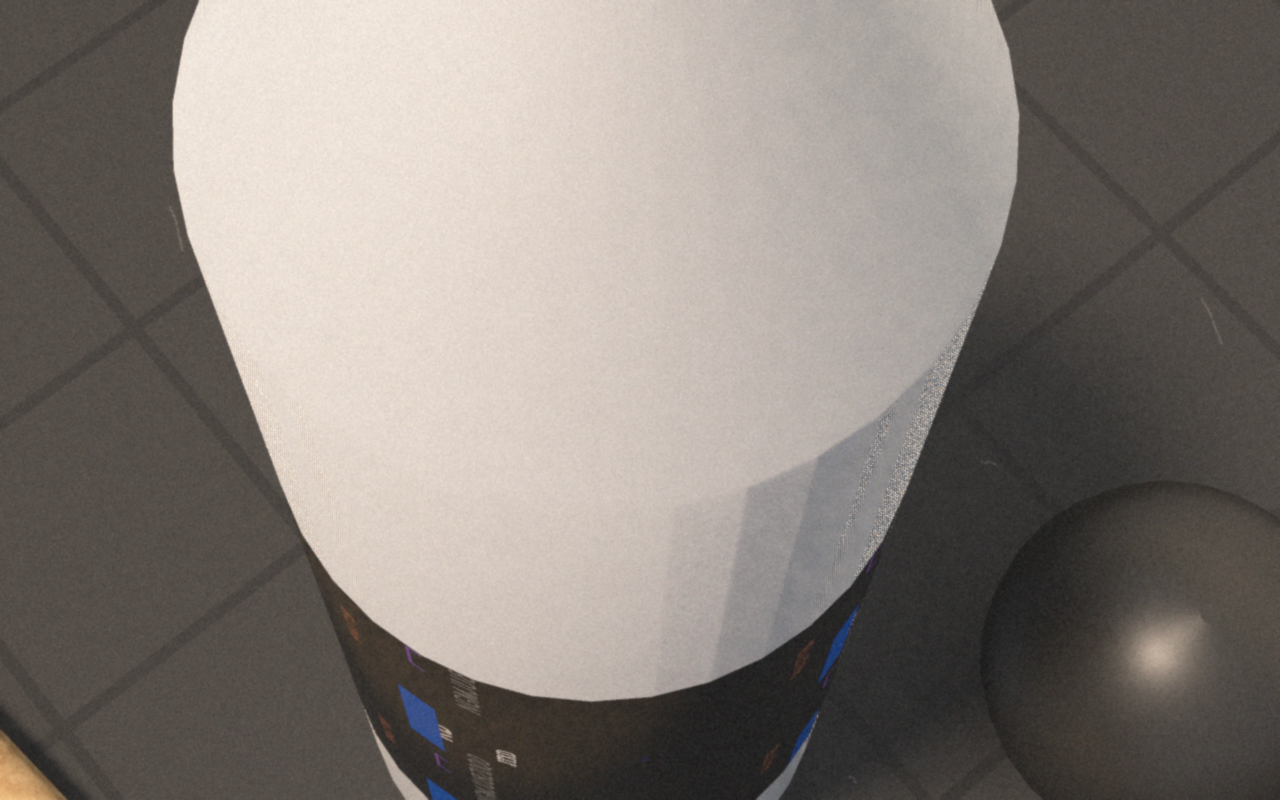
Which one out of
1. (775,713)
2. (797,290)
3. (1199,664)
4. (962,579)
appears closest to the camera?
(797,290)

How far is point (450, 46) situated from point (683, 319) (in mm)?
34

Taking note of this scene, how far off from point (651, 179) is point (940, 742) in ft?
0.901

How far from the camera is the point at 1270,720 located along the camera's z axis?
40.1 centimetres

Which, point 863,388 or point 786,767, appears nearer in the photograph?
point 863,388

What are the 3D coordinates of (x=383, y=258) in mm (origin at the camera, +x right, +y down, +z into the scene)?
(-24, -13, 217)

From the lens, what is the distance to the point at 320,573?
320mm

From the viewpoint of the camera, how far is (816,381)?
0.227 m

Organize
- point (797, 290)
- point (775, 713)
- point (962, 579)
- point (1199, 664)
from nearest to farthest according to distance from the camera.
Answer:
point (797, 290), point (775, 713), point (1199, 664), point (962, 579)

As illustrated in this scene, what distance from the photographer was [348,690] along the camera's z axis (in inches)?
18.16

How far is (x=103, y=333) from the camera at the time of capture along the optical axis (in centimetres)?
48.7

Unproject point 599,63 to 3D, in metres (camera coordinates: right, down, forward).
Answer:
(-0.003, -0.028, 0.197)

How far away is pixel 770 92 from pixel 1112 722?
8.87 inches

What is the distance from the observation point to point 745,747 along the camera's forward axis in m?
0.358

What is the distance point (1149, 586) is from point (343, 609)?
152mm

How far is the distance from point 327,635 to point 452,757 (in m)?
0.111

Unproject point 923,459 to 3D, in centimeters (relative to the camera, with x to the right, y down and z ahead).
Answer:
(5.8, 1.2, 48.1)

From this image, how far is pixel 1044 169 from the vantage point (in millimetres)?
505

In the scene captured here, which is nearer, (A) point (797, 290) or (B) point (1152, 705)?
(A) point (797, 290)

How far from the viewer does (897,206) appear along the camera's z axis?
22.3 centimetres

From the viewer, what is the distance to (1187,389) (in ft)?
1.599

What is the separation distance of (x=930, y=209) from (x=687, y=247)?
30 mm
